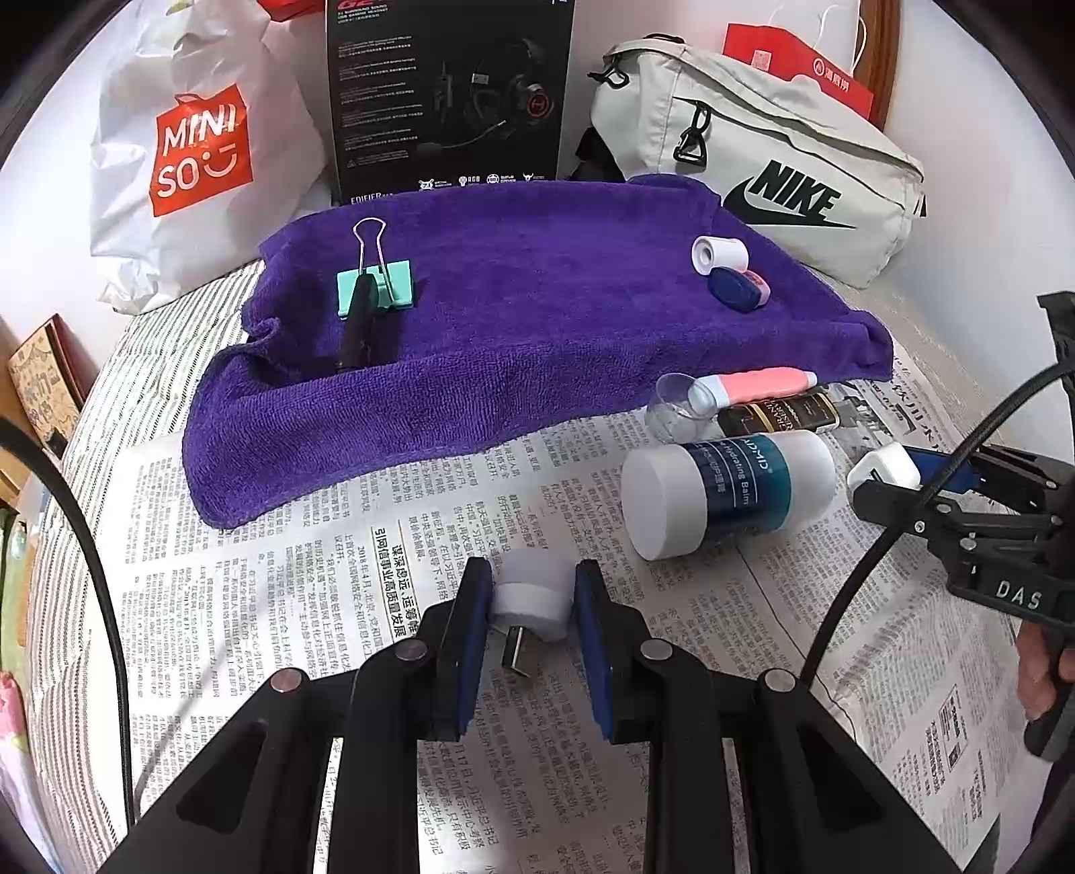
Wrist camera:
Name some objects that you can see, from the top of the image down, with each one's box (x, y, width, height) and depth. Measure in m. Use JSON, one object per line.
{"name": "purple towel", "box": [183, 175, 709, 353], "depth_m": 0.209}
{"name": "teal binder clip", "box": [337, 216, 76, 102], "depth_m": 0.197}
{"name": "white tape roll", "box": [691, 236, 58, 40], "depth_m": 0.243}
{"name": "dark blue eraser", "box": [707, 267, 63, 46], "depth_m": 0.214}
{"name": "clear plastic cup", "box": [645, 373, 73, 71], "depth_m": 0.166}
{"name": "white plastic jar", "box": [621, 431, 215, 130], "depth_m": 0.111}

